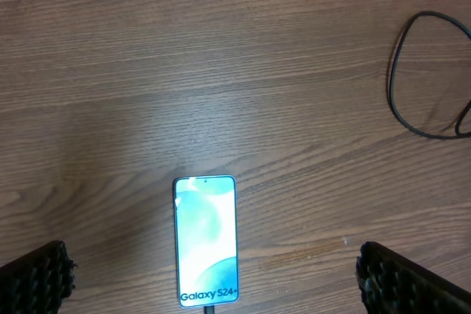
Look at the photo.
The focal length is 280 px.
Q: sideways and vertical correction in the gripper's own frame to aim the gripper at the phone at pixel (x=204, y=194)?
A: 2 millimetres to the left; 119 millimetres down
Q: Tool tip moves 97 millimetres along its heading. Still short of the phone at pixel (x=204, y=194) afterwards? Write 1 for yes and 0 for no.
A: 1
